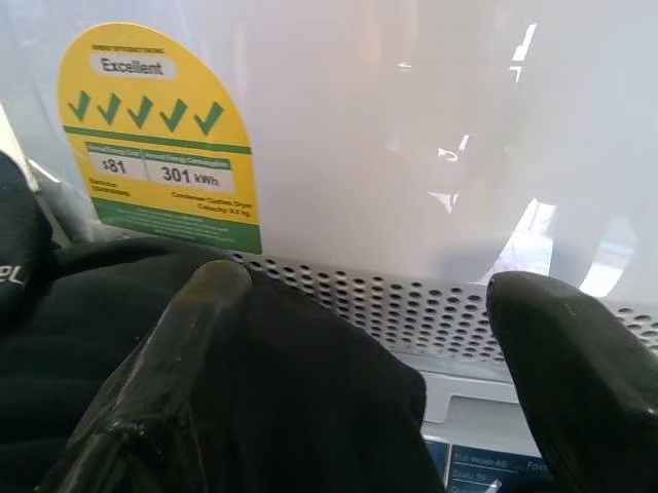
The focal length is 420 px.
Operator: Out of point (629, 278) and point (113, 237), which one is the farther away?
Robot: The farther one is point (113, 237).
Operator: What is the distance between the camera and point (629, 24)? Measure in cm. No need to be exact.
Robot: 11 centimeters.
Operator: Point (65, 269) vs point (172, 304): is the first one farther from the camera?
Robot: yep
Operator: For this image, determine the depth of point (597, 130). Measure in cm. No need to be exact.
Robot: I'd say 12 centimeters.
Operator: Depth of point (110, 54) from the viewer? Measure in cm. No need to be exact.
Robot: Estimated at 14 centimeters.
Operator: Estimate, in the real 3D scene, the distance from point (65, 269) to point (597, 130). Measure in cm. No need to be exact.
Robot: The distance is about 19 centimeters.
